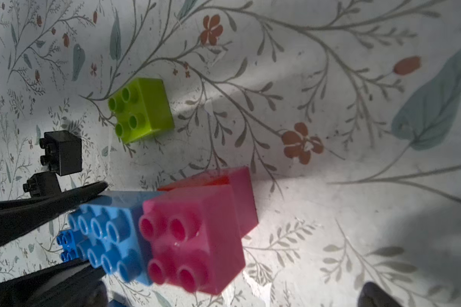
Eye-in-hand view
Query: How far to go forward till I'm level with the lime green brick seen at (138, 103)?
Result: Something like 8.7 cm.
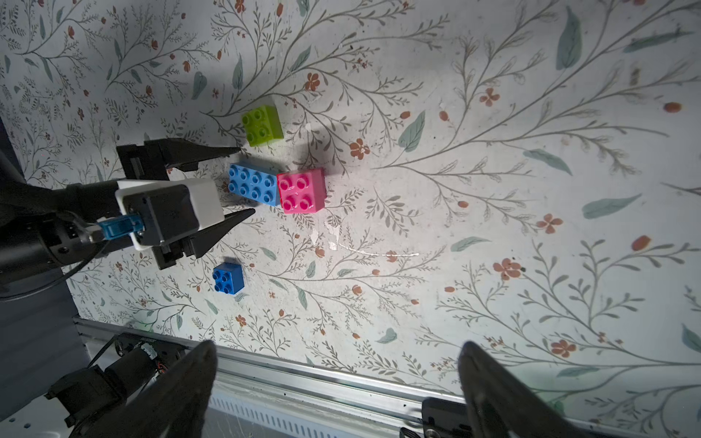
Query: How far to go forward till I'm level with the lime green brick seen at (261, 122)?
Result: Something like 19.7 cm.
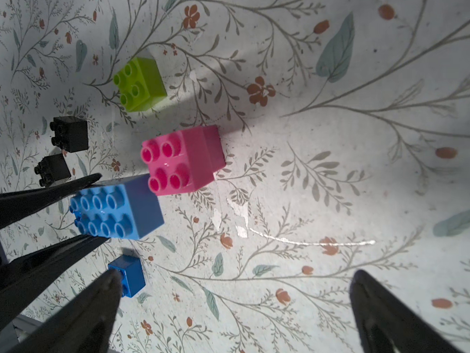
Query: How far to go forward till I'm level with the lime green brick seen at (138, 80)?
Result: Something like 12.3 cm.
